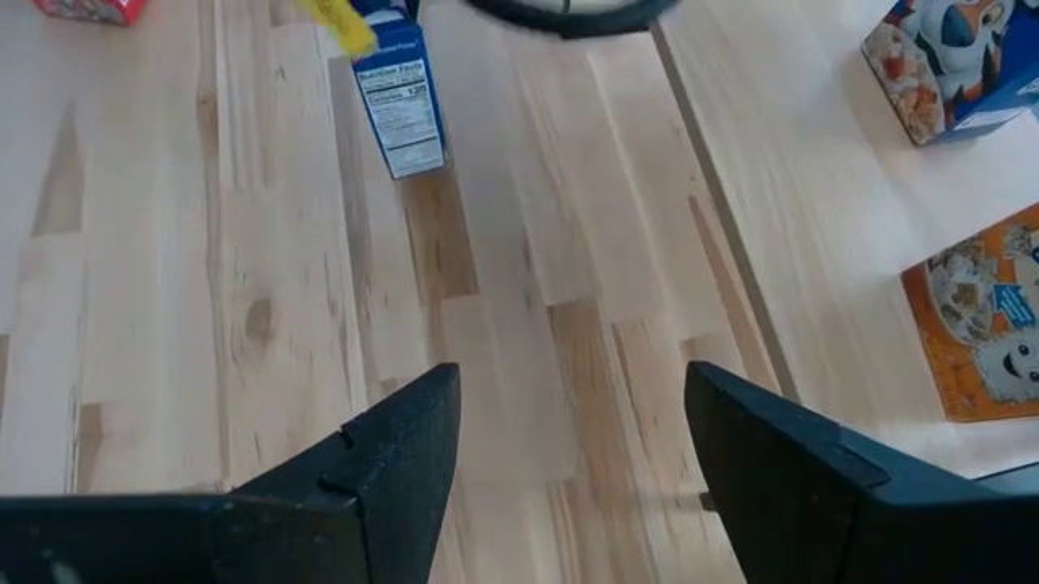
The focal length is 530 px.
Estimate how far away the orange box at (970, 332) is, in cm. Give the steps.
True size ≈ 7.6 cm
Edges: (970, 237), (970, 420)
Size in pixels = 420 − 237 = 183 px
Distance from the camera = focal length × true size / size in pixels = 530 × 7.6 / 183 = 22.0 cm
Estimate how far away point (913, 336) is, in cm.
24.1
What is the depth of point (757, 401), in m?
0.084
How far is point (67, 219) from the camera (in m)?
0.375
